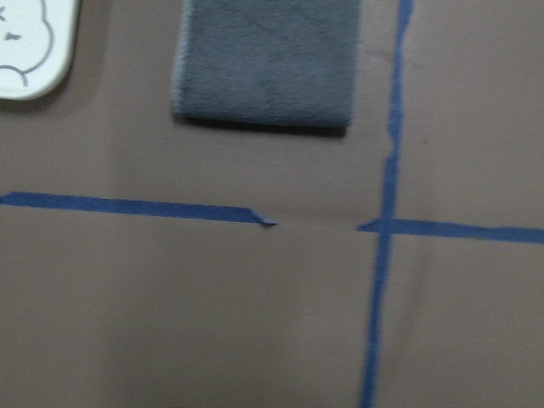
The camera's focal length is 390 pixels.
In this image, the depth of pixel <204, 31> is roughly 26 cm.
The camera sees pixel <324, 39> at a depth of 26 cm.
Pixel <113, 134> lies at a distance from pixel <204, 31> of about 9 cm.
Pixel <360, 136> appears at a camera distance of 27 cm.
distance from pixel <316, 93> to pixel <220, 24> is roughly 8 cm
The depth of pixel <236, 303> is 27 cm.
